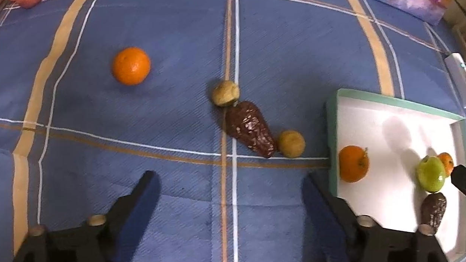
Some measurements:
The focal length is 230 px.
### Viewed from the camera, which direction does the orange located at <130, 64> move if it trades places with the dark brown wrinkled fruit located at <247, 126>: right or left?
right

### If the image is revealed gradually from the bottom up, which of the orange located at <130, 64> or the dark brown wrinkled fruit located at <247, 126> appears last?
the orange

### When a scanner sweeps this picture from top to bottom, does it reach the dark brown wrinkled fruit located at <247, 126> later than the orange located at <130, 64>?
yes

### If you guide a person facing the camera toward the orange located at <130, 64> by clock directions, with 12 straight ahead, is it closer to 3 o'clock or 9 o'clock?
3 o'clock

